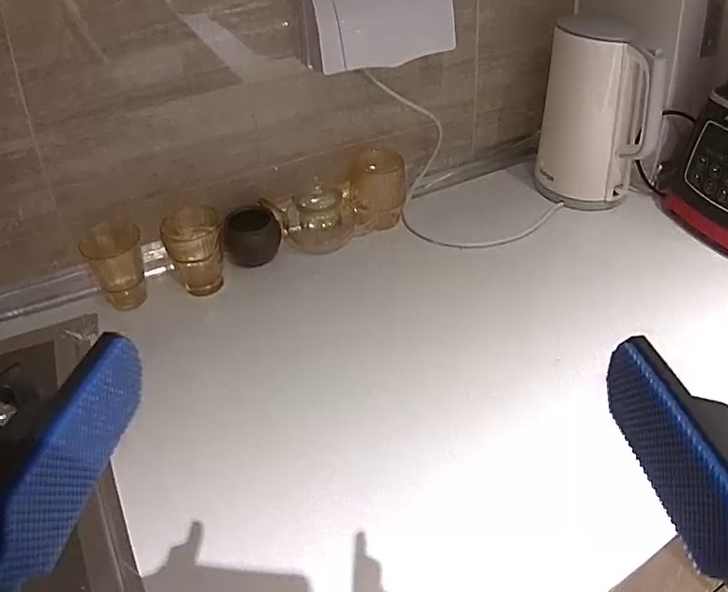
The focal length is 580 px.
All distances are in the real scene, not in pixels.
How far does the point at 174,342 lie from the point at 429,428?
291 millimetres

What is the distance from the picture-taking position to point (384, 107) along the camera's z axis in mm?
737

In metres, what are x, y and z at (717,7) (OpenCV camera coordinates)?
(0.525, -0.398, 0.657)

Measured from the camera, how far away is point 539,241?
2.388 ft

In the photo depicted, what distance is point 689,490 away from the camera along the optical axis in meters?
0.081

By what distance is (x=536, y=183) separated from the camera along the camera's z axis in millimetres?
830

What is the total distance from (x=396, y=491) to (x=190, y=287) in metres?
0.353

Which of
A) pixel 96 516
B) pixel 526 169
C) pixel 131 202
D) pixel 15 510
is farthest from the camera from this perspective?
pixel 526 169

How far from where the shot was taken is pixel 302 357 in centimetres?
59.9

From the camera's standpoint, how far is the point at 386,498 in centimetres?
46.9

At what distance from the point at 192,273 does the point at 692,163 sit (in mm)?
670

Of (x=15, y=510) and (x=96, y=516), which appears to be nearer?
(x=15, y=510)

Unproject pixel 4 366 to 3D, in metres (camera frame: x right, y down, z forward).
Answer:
(-0.405, 0.098, 0.567)

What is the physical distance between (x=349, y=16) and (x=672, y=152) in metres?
0.536

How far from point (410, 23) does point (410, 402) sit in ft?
1.406

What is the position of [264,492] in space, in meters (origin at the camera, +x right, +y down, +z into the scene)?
(-0.084, 0.172, 0.476)

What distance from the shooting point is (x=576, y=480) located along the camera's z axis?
18.30 inches

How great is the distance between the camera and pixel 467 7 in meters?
0.702

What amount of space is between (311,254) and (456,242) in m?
0.186

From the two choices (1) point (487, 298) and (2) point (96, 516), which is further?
(1) point (487, 298)

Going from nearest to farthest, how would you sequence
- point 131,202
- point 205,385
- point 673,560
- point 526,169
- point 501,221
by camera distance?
point 673,560, point 205,385, point 131,202, point 501,221, point 526,169

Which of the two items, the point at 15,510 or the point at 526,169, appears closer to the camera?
the point at 15,510

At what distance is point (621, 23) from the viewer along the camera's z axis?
0.664m
